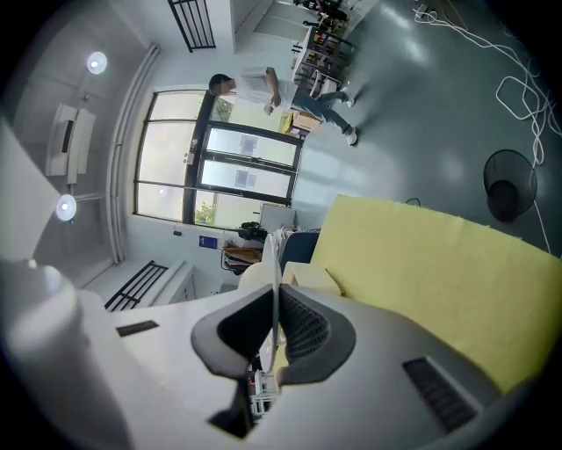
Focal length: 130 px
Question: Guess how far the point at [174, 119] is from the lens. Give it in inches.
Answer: 95.7 in

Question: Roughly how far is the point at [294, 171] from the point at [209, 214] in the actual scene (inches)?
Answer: 98.4 in

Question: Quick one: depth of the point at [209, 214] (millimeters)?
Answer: 3281 mm

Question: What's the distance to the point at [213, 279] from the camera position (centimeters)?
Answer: 343.1 cm

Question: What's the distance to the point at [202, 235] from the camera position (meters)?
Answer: 3.065 m

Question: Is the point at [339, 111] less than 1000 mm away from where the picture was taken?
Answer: no

